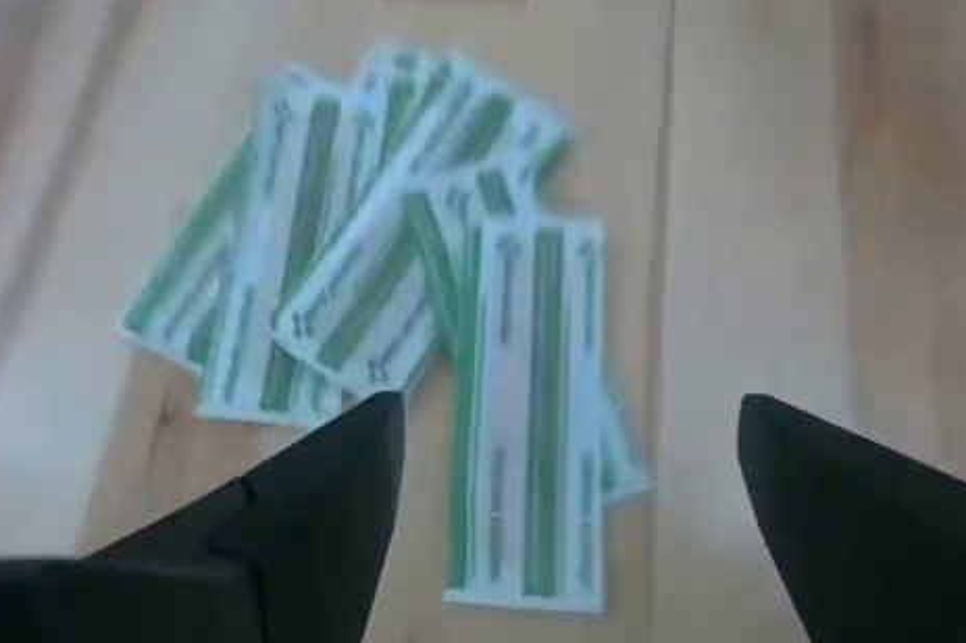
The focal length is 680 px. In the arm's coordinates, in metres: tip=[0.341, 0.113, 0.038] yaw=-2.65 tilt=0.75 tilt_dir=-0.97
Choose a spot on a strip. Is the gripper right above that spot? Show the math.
Strip: at (523, 500)
Spot straight below the gripper: (577, 464)
Offset right in the picture ≈ -0.012 m
Offset up in the picture ≈ -0.008 m
Picture right, in the arm's axes = (cos(yaw), sin(yaw)) = (cos(-2.65), sin(-2.65)) = (-0.882, -0.472)
Picture up, in the arm's axes = (-sin(yaw), cos(yaw)) = (0.472, -0.882)
Move = offset right × picture right + offset up × picture up = -0.012 × (-0.882, -0.472) + (-0.008) × (0.472, -0.882) = (0.007, 0.013) m
Goal = tip + move = (0.341, 0.113) + (0.007, 0.013) = (0.348, 0.126) m
Distance to move = √(0.007² + 0.013²) = 0.015 m
Lined up (within 0.02 m)? 0.015 < 0.02, so yes
